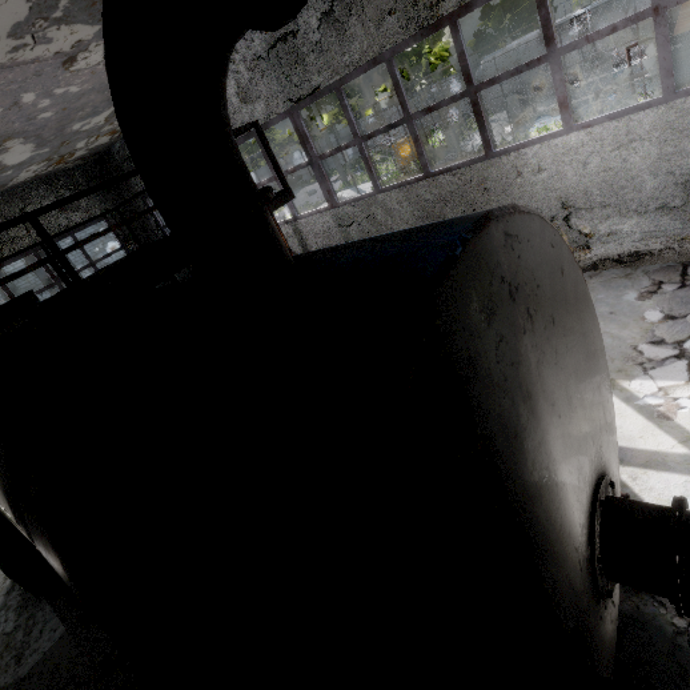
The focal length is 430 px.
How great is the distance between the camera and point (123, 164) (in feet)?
46.0

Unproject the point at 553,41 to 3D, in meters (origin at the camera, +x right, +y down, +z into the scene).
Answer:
(3.20, -4.68, 6.40)

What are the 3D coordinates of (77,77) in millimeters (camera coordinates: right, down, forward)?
(-4668, -4681, 6920)

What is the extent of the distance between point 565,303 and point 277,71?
8.88 metres

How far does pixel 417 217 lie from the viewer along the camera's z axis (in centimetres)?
943

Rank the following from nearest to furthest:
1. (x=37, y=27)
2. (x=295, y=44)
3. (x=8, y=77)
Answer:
1. (x=37, y=27)
2. (x=8, y=77)
3. (x=295, y=44)

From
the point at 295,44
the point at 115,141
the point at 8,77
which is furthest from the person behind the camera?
the point at 115,141

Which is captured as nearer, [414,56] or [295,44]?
[295,44]

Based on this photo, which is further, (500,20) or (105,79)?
(500,20)

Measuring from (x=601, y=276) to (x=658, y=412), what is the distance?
3620 millimetres

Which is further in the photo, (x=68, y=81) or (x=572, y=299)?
(x=68, y=81)

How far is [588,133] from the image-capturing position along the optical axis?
6.90 meters

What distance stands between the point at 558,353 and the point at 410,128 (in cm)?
710

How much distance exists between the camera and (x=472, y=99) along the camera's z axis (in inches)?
293

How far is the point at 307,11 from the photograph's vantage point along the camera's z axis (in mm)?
7871

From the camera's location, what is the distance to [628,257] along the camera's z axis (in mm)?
7771

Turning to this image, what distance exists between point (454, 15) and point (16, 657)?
11787 millimetres

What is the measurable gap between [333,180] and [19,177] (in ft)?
95.6

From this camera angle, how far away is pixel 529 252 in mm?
2399

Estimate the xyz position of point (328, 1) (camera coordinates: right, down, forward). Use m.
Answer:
(-0.32, -6.47, 7.58)

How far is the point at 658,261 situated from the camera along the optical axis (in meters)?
7.57

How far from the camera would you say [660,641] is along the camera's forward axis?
3.58m

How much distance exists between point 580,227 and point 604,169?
1063 millimetres
